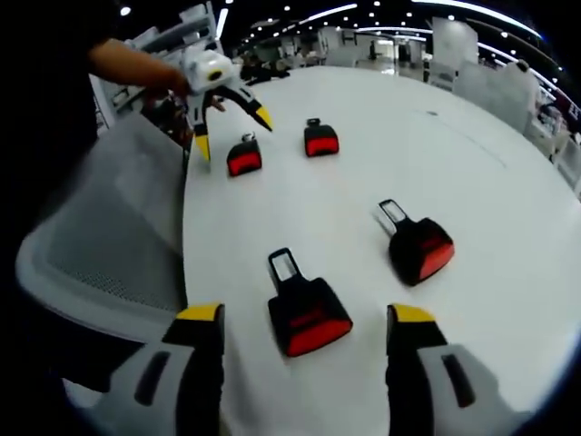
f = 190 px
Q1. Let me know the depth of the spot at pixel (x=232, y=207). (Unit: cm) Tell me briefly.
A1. The spot at pixel (x=232, y=207) appears at a camera distance of 23.2 centimetres.

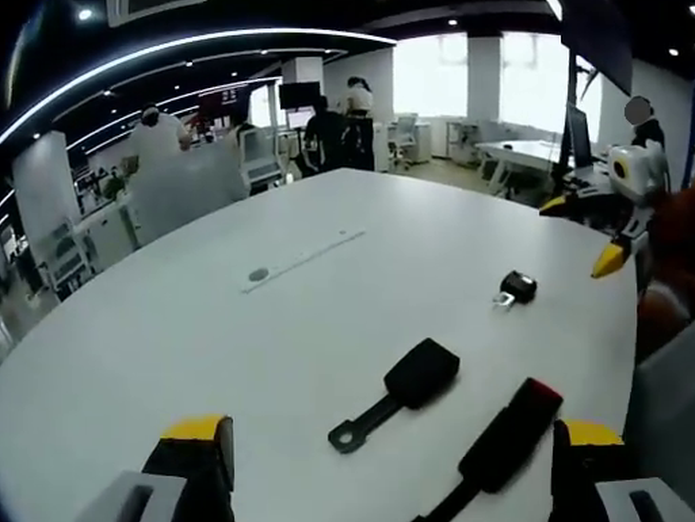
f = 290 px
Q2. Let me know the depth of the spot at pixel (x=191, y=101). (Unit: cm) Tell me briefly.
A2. The spot at pixel (x=191, y=101) appears at a camera distance of 557.4 centimetres.

